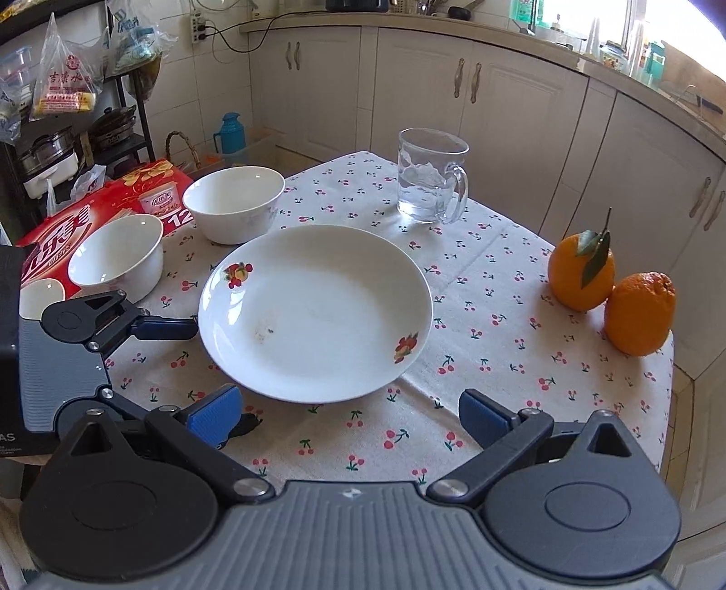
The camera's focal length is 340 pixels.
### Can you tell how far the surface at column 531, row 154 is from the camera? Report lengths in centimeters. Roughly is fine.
86 centimeters or so.

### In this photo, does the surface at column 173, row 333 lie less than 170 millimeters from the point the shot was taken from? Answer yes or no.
no

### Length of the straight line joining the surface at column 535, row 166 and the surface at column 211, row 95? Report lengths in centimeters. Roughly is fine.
Roughly 154 centimeters.

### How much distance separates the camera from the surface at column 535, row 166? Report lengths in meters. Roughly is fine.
It's 0.87 meters away.

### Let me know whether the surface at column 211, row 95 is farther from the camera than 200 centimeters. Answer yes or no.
no

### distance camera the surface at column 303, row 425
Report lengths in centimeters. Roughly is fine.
Somewhere near 22 centimeters.

